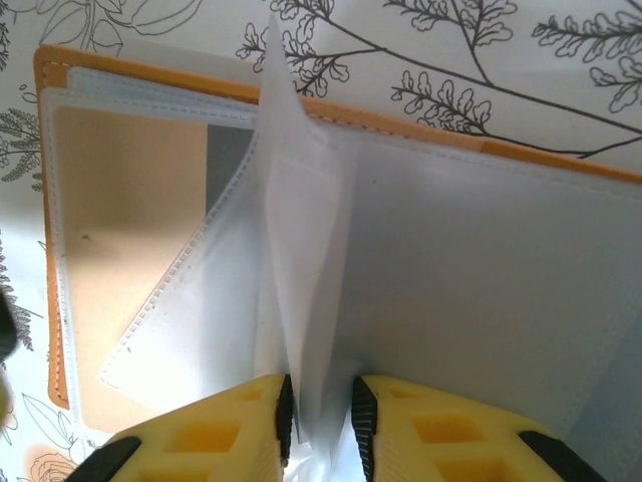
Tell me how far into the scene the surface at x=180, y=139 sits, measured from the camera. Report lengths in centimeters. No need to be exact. 8cm
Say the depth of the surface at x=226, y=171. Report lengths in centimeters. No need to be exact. 8cm
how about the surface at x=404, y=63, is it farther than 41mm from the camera Yes
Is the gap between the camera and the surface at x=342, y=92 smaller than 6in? Yes
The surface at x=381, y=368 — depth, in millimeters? 87mm
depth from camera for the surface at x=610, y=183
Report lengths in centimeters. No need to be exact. 7cm
